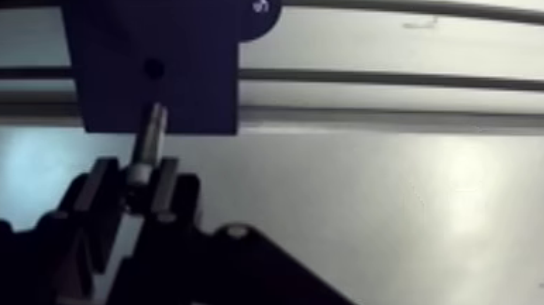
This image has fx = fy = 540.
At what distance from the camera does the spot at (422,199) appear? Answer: Maybe 38.0 centimeters.
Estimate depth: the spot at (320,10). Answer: Roughly 28.9 centimeters from the viewpoint.
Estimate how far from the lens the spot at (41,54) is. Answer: Approximately 30.0 centimeters.
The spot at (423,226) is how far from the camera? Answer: Its depth is about 39.9 centimeters.
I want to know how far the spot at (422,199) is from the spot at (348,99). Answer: My estimate is 10.2 centimeters.
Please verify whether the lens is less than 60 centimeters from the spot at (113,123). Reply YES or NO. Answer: YES
